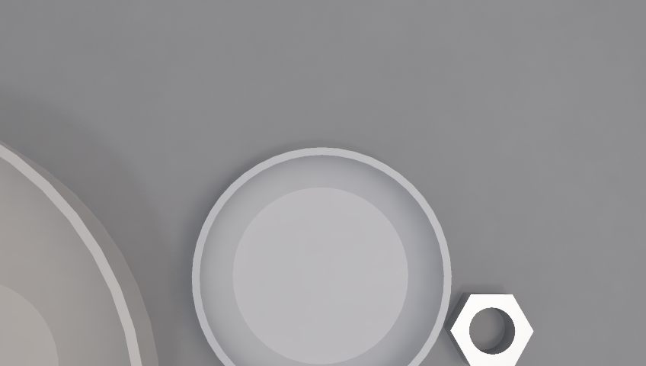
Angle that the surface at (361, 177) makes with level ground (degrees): 59
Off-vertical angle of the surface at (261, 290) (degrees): 90
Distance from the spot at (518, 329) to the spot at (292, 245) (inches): 3.4
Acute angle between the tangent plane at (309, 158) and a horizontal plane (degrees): 82
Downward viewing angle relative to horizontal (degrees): 84
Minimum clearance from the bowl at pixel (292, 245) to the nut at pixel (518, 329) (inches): 0.3
